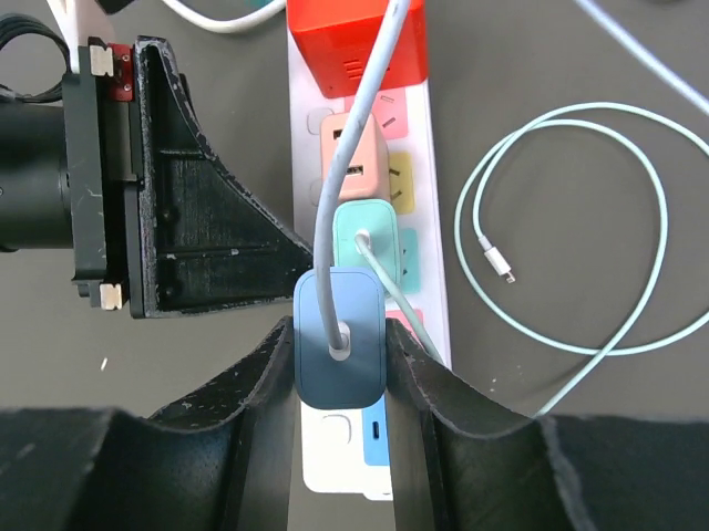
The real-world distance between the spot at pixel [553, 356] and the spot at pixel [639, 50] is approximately one hundred eighty-one millimetres.
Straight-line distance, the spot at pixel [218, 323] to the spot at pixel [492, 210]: one hundred seventy-nine millimetres.
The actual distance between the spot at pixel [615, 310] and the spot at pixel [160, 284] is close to two hundred twenty-four millimetres.
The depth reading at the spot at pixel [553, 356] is two hundred thirty-three millimetres.
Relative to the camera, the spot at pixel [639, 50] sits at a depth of two hundred forty-four millimetres.
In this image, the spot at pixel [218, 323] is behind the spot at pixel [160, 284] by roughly one hundred eight millimetres.
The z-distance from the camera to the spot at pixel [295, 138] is two hundred forty-eight millimetres.
